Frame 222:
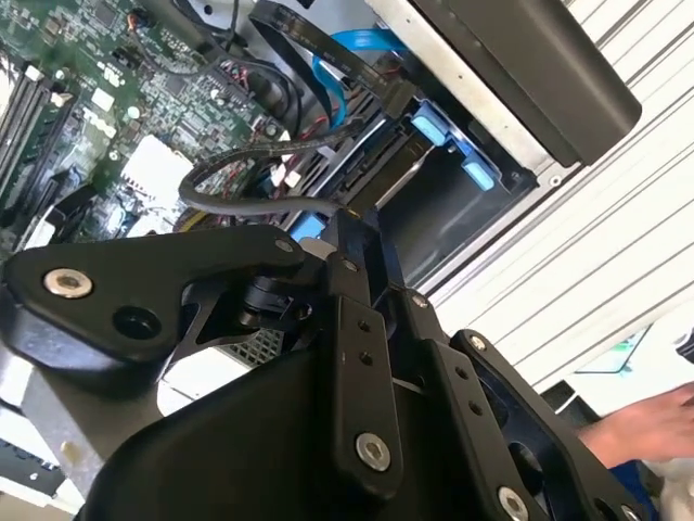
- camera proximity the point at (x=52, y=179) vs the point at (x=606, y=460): the point at (x=52, y=179)
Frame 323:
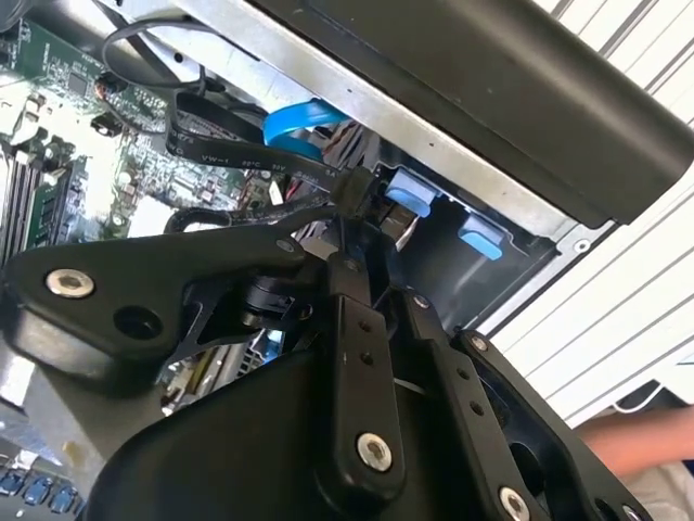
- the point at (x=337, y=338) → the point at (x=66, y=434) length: 2 in
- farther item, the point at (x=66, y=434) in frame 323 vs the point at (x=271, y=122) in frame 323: the point at (x=271, y=122) in frame 323
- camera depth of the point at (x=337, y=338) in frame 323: 3 in
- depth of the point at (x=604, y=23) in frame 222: 12 in
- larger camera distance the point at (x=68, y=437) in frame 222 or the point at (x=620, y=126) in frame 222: the point at (x=620, y=126) in frame 222
